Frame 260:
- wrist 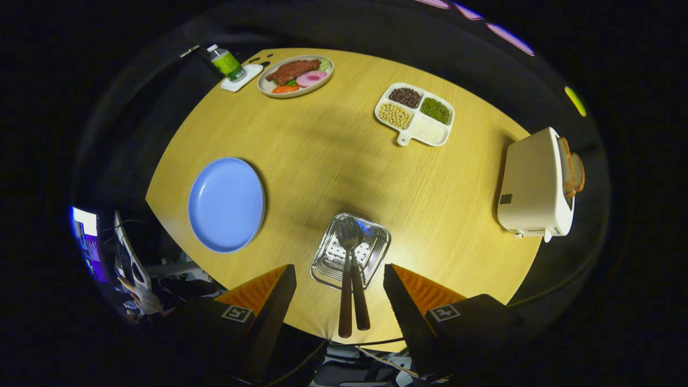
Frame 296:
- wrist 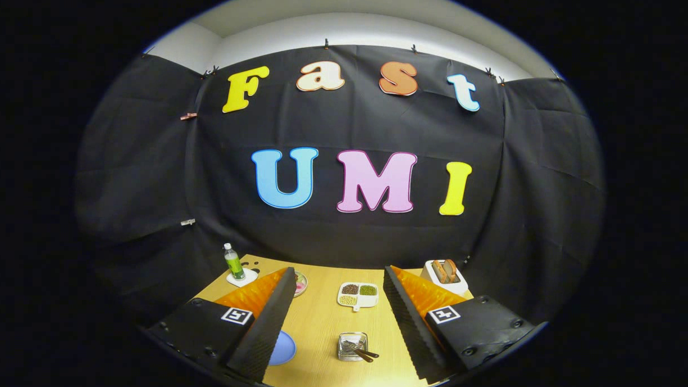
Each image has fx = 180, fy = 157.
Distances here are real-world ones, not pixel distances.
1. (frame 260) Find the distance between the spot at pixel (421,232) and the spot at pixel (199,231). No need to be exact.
469 millimetres
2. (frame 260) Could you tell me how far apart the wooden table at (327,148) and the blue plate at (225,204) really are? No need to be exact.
256 millimetres
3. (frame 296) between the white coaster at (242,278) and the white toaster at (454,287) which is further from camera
the white coaster
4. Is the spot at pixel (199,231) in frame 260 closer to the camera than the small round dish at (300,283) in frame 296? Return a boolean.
true
